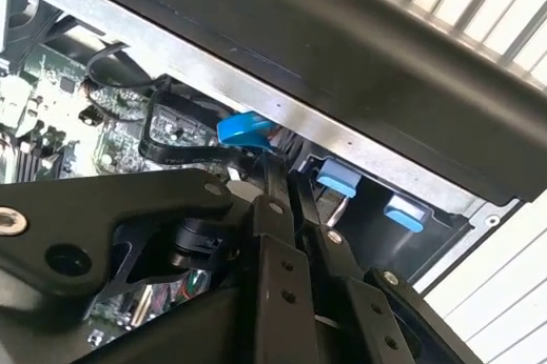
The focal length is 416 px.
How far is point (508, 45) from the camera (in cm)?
27.5
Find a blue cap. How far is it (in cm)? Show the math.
Location: (246, 132)
Endpoints: (217, 127), (269, 132)
Size in the image = sqrt((269 - 217)^2 + (132 - 127)^2) = 52 px
Physical size: about 2.0 cm
Depth = focal length * physical size / size in the image = 416 * 2.0 / 52 = 16.0 cm
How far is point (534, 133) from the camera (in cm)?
13.6
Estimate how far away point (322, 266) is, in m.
0.108
